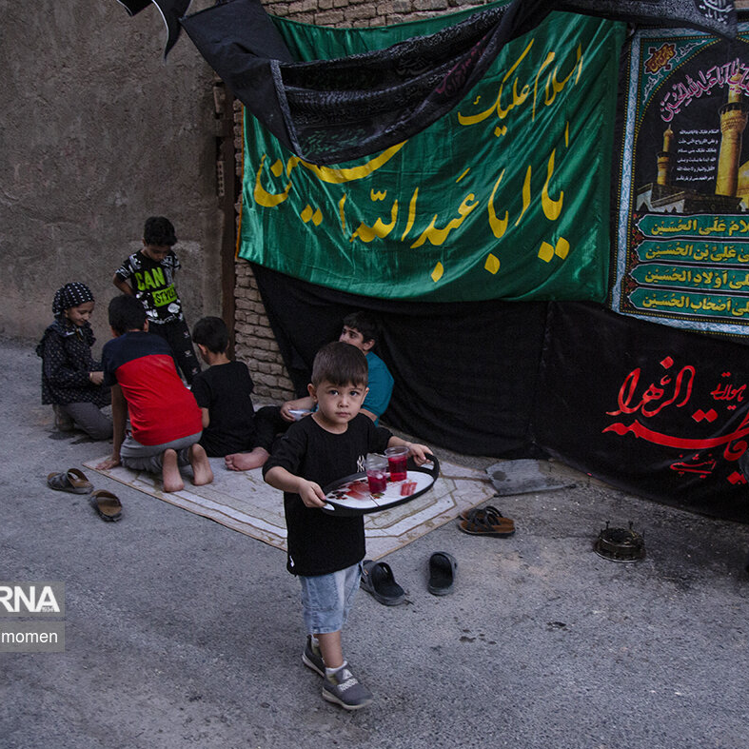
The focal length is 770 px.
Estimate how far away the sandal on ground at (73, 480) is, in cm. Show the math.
Edge pixels: (47, 477), (94, 486)
Real size ≈ 30.6 cm
Size in pixels = sqrt((94 - 47)^2 + (486 - 477)^2) = 48 px
Distance from the camera = focal length * real size / size in pixels = 770 * 30.6 / 48 = 490.9 cm
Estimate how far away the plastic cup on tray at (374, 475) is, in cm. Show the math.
Edge pixels: (376, 453), (376, 496)
Real size ≈ 14.7 cm
Size in pixels = 496 - 453 = 43 px
Distance from the camera = focal length * real size / size in pixels = 770 * 14.7 / 43 = 263.2 cm
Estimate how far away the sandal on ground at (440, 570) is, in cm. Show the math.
Edge pixels: (443, 551), (441, 595)
Real size ≈ 22.3 cm
Size in pixels = sqrt((443 - 441)^2 + (595 - 551)^2) = 44 px
Distance from the camera = focal length * real size / size in pixels = 770 * 22.3 / 44 = 390.2 cm
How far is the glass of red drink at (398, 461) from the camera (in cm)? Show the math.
Edge pixels: (396, 446), (401, 481)
Real size ≈ 12.6 cm
Size in pixels = sqrt((401 - 396)^2 + (481 - 446)^2) = 35 px
Distance from the camera = focal length * real size / size in pixels = 770 * 12.6 / 35 = 277.2 cm
